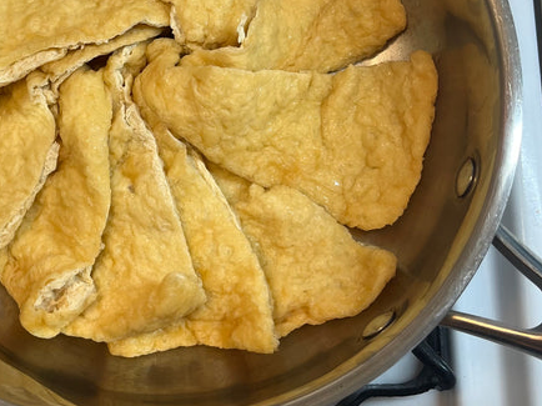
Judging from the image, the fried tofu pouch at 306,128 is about 10 centimetres long.
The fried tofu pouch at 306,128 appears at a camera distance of 37 centimetres.
